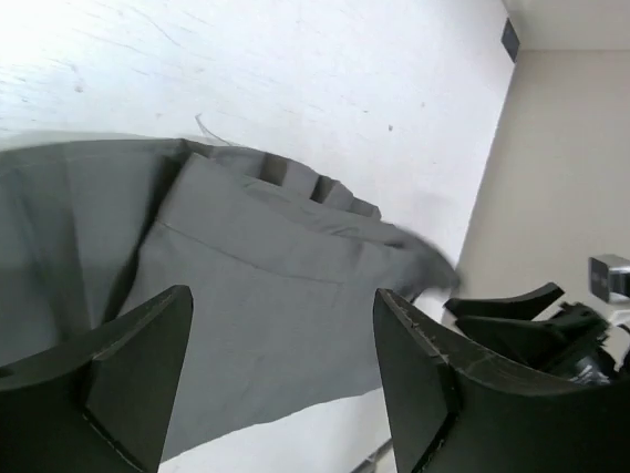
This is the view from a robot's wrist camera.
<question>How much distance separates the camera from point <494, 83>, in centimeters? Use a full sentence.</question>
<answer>The camera is separated from point <494, 83> by 67.3 cm.</answer>
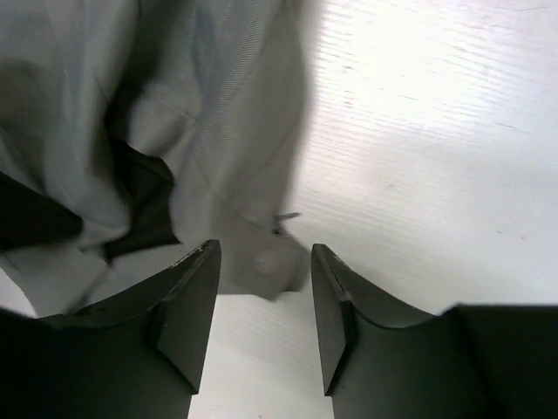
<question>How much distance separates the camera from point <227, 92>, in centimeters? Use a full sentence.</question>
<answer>The camera is separated from point <227, 92> by 21.4 cm.</answer>
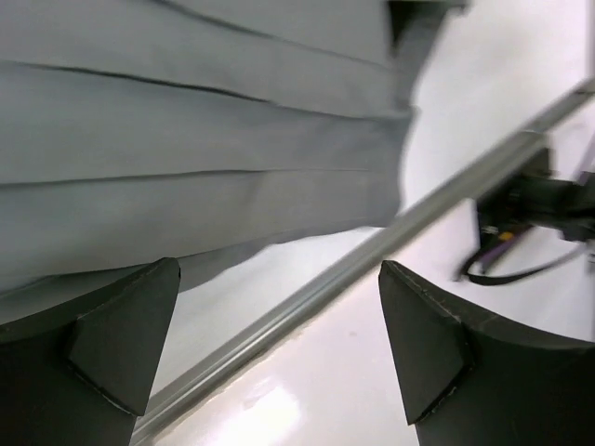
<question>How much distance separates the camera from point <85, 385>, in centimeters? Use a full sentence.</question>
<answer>The camera is separated from point <85, 385> by 8.4 cm.</answer>
